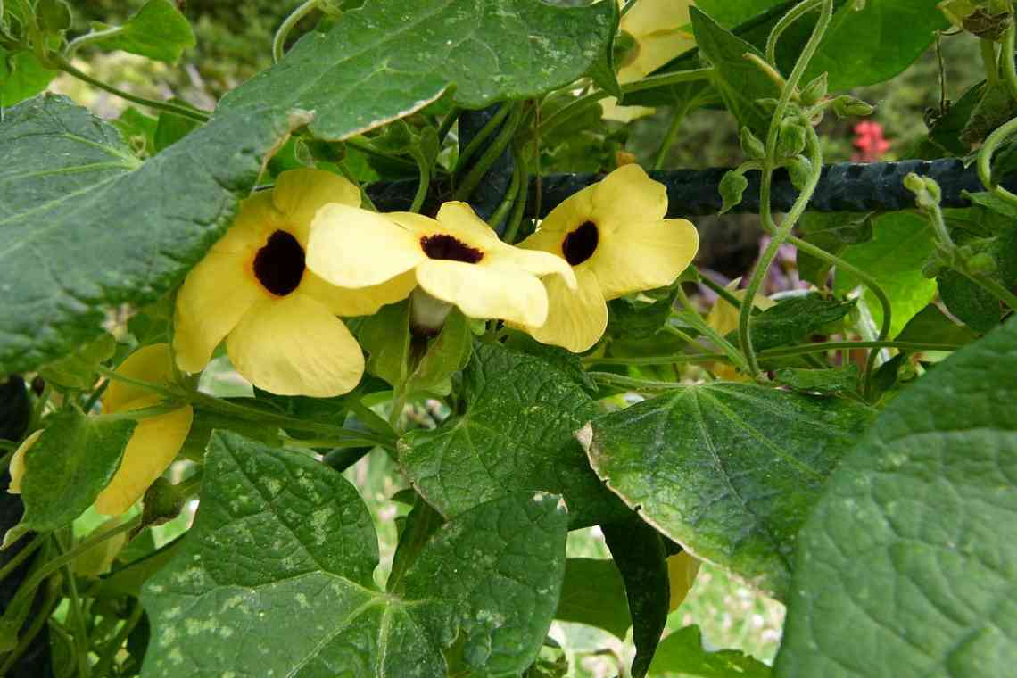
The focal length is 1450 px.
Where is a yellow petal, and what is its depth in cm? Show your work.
Pixel: (296, 349)
Edge pixels: (230, 333), (363, 367)
Span in the image = sqrt((363 - 230)^2 + (367 - 333)^2) = 137 px
Physical span: about 2.1 cm
Depth = focal length * physical span / span in the image = 1450 * 2.1 / 137 = 22.2 cm
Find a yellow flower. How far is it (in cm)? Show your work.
Pixel: (435, 260)
Edge pixels: (311, 233), (574, 288)
Span in the image = sqrt((574 - 311)^2 + (288 - 233)^2) = 269 px
Physical span: about 3.8 cm
Depth = focal length * physical span / span in the image = 1450 * 3.8 / 269 = 20.5 cm
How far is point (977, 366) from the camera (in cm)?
18.9
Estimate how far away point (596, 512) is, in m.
0.226
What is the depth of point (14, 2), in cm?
28.0
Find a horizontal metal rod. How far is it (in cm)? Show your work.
Pixel: (708, 194)
Edge pixels: (372, 198), (1013, 183)
Span in the image = sqrt((1013 - 372)^2 + (198 - 183)^2) = 641 px
Physical span: about 11.7 cm
Depth = focal length * physical span / span in the image = 1450 * 11.7 / 641 = 26.5 cm
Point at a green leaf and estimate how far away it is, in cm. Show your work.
Pixel: (726, 467)
Edge pixels: (590, 459), (828, 474)
Span in the image = sqrt((828 - 590)^2 + (474 - 459)^2) = 238 px
Physical span: about 3.6 cm
Depth = focal length * physical span / span in the image = 1450 * 3.6 / 238 = 21.9 cm
